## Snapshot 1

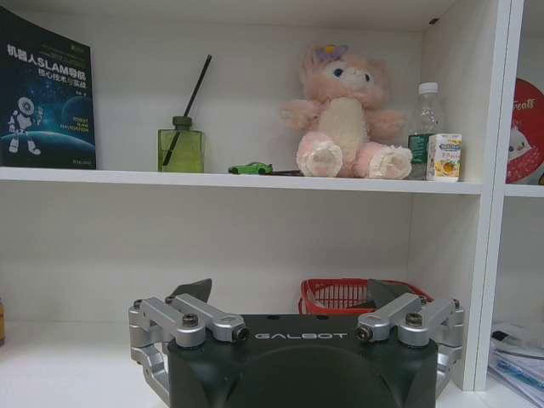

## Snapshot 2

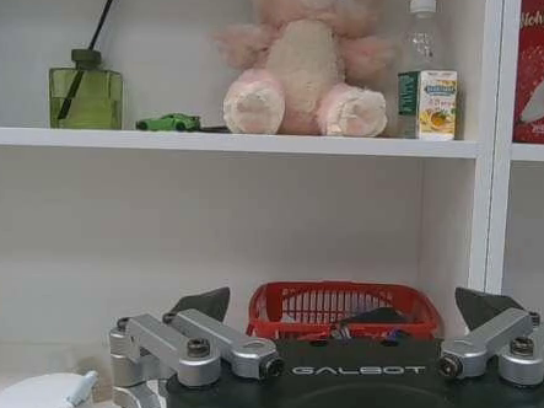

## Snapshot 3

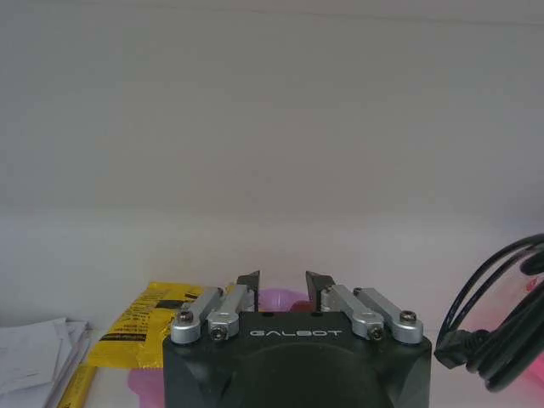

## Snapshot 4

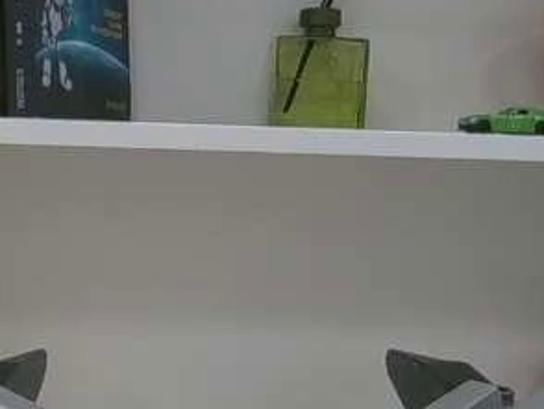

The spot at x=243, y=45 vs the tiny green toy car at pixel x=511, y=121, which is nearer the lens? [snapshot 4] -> tiny green toy car at pixel x=511, y=121
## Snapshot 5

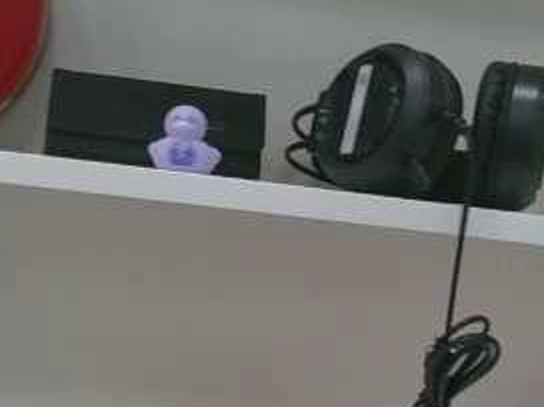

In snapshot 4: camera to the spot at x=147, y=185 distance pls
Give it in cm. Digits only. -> 74.0
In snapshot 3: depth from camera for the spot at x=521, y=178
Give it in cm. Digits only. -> 42.0
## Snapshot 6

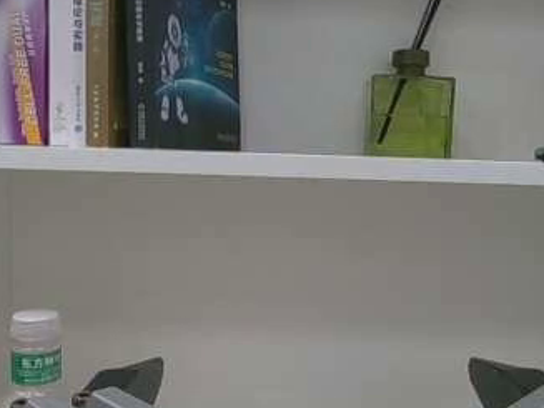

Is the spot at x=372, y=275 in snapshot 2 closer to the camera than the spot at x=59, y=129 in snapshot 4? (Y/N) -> N.
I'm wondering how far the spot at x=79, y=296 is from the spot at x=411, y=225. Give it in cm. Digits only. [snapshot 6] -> 39.3
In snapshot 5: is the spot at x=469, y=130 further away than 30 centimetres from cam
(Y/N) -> Y.
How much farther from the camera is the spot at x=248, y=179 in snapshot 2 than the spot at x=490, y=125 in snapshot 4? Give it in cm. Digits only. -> 13.6
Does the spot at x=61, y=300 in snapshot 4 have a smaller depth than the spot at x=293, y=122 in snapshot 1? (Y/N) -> N.
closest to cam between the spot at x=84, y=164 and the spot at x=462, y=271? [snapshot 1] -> spot at x=462, y=271
